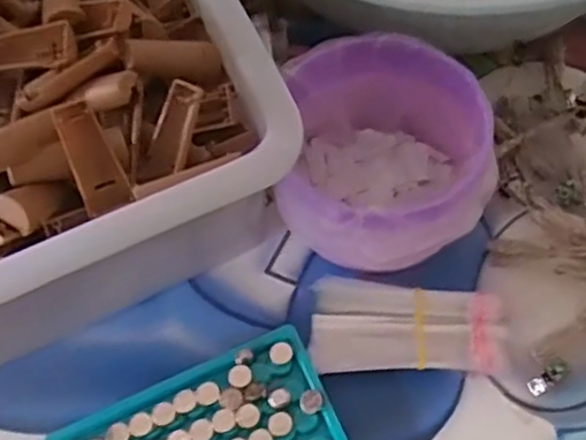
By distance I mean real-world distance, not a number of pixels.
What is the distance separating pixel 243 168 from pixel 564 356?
196 millimetres

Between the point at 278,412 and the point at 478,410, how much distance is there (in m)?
0.104

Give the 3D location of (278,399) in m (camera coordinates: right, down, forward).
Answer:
(-0.007, 0.088, 0.365)

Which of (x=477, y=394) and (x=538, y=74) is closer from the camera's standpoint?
(x=477, y=394)

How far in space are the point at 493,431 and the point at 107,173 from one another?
22.8 centimetres

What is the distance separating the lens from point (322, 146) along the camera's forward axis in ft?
1.387

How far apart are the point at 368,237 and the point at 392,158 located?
9.4cm

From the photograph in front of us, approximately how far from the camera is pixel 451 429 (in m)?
0.374

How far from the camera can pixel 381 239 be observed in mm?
334

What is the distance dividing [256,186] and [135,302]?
0.398 ft

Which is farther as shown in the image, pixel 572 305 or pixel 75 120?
pixel 572 305

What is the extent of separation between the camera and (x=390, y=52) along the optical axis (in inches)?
14.83

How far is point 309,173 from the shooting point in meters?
0.414

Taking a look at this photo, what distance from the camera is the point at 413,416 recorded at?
37.4cm

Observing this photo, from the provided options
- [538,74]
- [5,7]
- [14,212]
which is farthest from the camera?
[538,74]

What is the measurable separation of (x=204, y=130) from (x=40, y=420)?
0.179m

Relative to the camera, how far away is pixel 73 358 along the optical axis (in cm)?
41.1

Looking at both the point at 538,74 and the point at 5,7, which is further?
the point at 538,74

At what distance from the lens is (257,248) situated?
428 millimetres

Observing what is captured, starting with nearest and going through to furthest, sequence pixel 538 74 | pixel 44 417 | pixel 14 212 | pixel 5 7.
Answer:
pixel 14 212 < pixel 5 7 < pixel 44 417 < pixel 538 74

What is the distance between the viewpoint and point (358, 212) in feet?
1.074

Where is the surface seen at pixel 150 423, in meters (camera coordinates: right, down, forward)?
(-0.069, 0.099, 0.366)

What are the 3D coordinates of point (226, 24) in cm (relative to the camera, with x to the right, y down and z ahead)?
(-3.1, -9.3, 35.6)
